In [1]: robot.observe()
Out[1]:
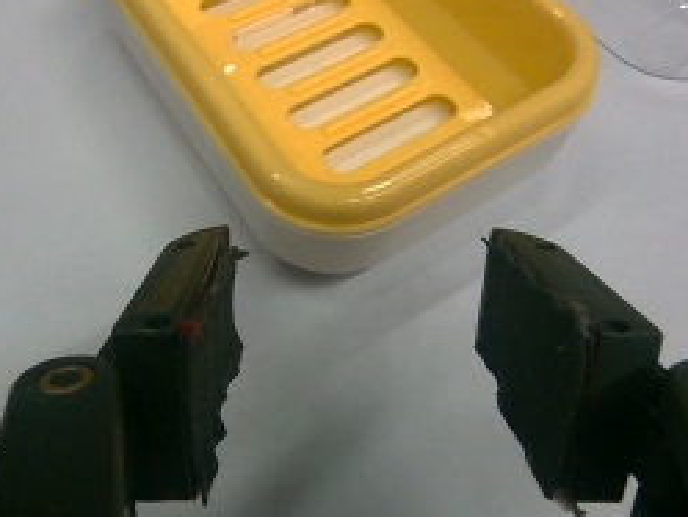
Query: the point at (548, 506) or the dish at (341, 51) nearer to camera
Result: the point at (548, 506)
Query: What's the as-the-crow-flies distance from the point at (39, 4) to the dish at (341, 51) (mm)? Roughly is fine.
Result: about 105 mm
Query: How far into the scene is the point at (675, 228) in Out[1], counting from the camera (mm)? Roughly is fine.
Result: about 170 mm
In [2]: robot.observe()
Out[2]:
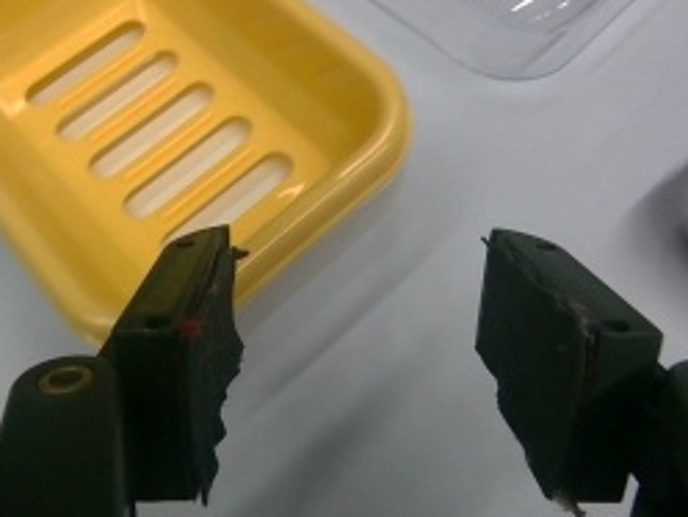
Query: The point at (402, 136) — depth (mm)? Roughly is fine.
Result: about 139 mm
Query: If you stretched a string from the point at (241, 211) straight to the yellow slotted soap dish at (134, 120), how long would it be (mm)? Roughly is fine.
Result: about 44 mm
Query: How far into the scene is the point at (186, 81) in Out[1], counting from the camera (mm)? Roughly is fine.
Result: about 140 mm
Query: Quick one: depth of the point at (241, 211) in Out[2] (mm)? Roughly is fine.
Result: about 162 mm
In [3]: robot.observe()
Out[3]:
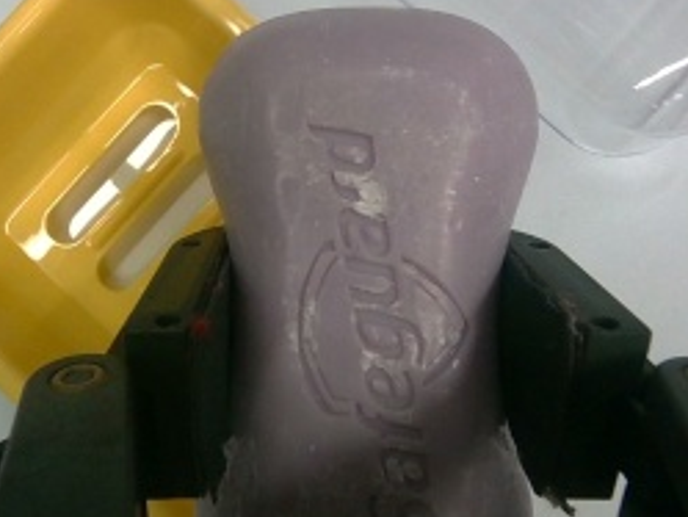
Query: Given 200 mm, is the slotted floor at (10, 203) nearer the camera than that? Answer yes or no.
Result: yes
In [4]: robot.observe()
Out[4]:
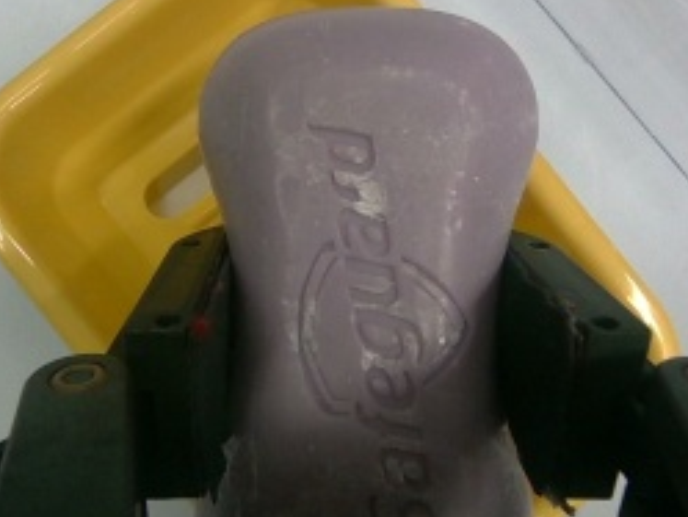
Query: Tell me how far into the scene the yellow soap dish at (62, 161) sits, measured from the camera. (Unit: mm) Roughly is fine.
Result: about 124 mm
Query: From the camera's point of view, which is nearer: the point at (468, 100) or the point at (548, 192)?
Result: the point at (468, 100)
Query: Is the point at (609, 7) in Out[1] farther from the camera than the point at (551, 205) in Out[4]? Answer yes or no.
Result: yes
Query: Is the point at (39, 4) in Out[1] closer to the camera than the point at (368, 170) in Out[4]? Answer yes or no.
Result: no
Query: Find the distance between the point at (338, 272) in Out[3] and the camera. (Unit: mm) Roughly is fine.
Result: about 70 mm
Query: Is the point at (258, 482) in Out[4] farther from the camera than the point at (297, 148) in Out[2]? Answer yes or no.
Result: no
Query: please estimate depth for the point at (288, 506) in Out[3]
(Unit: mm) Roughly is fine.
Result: about 71 mm
